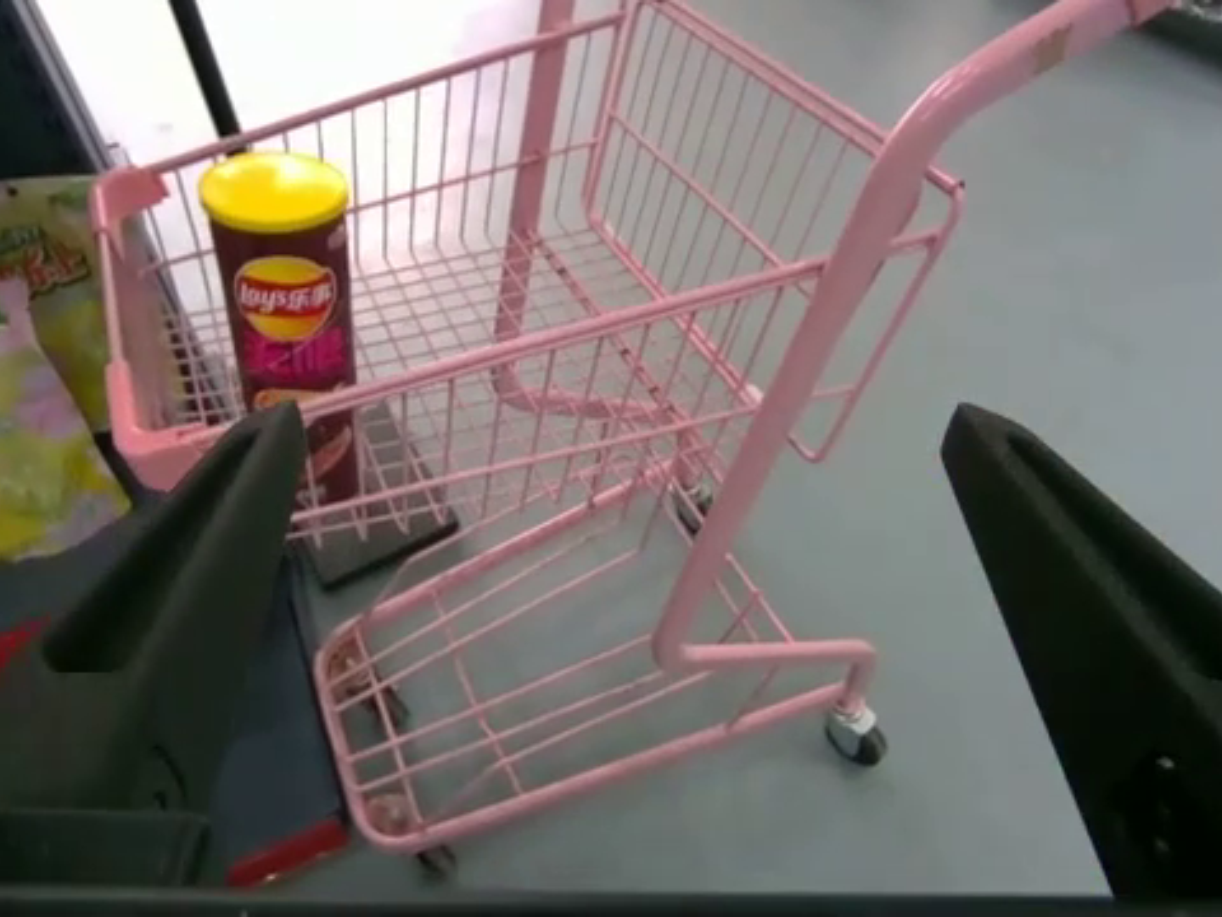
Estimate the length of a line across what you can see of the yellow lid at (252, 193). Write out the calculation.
True span ≈ 6.9 cm
Endpoints: (199, 193), (347, 193)
Apparent span = 347 - 199 = 148 px
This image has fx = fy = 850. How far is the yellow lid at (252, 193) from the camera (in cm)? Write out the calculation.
Distance = focal length * true span / apparent span = 850 * 6.9 / 148 = 39.6 cm
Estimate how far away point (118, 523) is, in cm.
66.5
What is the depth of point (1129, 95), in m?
2.16
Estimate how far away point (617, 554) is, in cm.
122.8
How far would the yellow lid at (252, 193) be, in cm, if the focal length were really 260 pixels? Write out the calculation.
Distance = focal length * true span / apparent span = 260 * 6.9 / 148 = 12.1 cm
